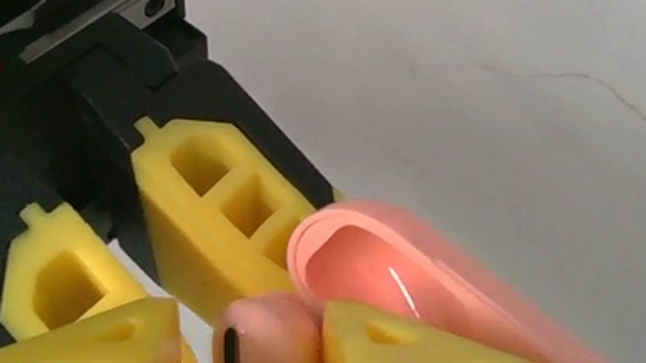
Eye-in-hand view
Tell me how much farther the gripper must advance to line up with the salmon-pink charging case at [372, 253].
=> Approx. 10 millimeters.
I'd like to know the vertical offset, gripper frame, from my fingers' line to the salmon-pink charging case.
=> 6 millimeters up.
Should you shift left or right to be lined up with the salmon-pink charging case?
=> Pretty sure it's right.
